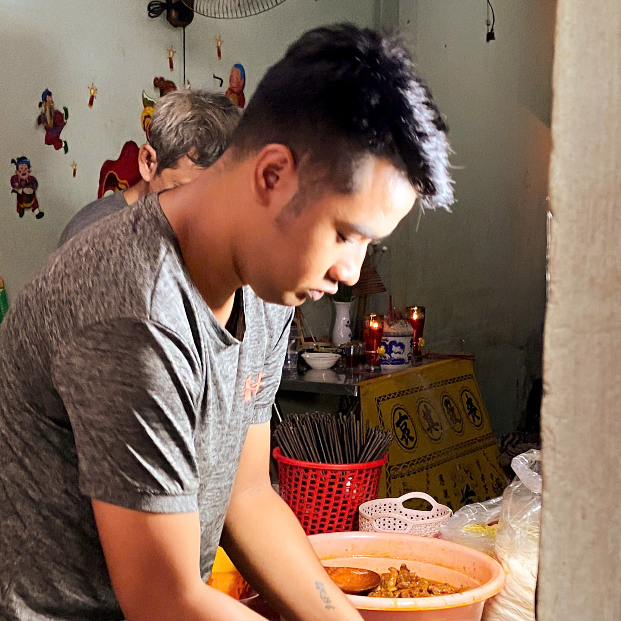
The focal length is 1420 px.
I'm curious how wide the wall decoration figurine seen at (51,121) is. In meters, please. 0.08 m
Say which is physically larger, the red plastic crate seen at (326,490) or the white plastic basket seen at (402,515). the red plastic crate
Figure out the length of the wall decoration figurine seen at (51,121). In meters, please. 0.17 m
